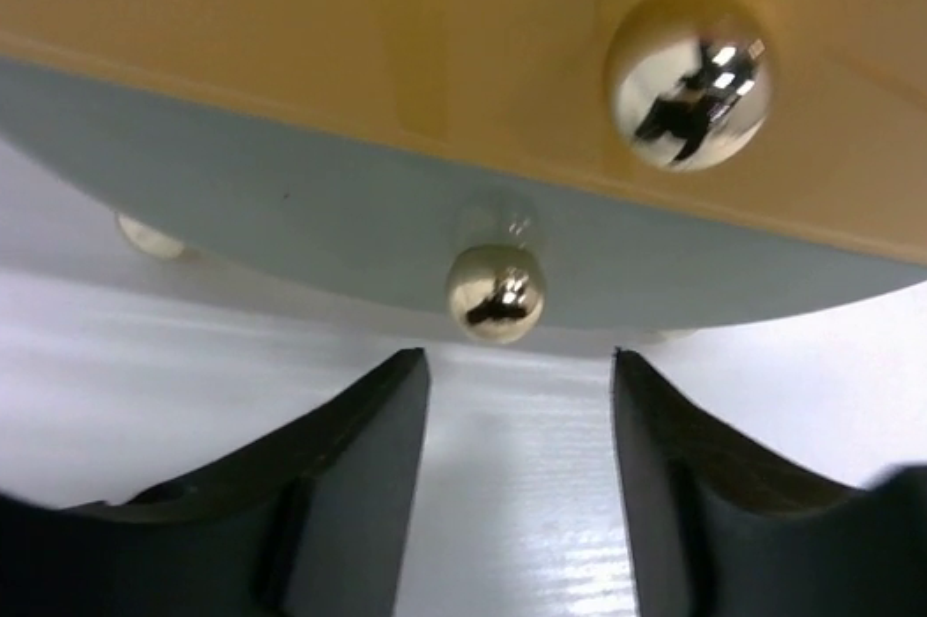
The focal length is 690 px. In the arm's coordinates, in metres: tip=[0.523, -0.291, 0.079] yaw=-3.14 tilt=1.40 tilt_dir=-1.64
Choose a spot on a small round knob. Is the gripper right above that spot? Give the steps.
Small round knob: pixel (496, 282)
Spot straight below the gripper: (513, 368)
Offset right in the picture ≈ -0.006 m
Offset up in the picture ≈ 0.018 m
Picture right, in the arm's axes = (cos(yaw), sin(yaw)) = (cos(-3.14), sin(-3.14)) = (-1.000, -0.002)
Picture up, in the arm's axes = (-sin(yaw), cos(yaw)) = (0.002, -1.000)
Move = offset right × picture right + offset up × picture up = -0.006 × (-1.000, -0.002) + 0.018 × (0.002, -1.000) = (0.006, -0.018) m
New position = tip + move = (0.523, -0.291) + (0.006, -0.018) = (0.529, -0.309) m
Distance to move = √(0.006² + (-0.018)²) = 0.019 m
Lined up (within 0.02 m)? 0.019 < 0.02, so yes
